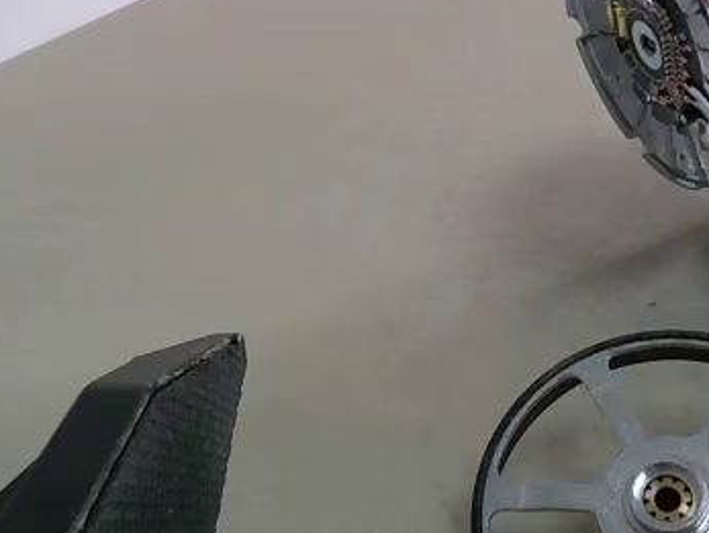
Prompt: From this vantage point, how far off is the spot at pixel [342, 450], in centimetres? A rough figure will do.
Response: I'd say 22 centimetres.

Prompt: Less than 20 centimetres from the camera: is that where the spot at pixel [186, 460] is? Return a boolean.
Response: True

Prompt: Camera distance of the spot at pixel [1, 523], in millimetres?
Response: 64 millimetres.

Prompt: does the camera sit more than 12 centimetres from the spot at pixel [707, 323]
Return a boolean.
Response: True

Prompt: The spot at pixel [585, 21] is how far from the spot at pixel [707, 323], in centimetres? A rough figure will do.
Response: roughly 10 centimetres

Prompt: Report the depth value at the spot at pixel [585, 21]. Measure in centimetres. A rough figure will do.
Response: About 20 centimetres.

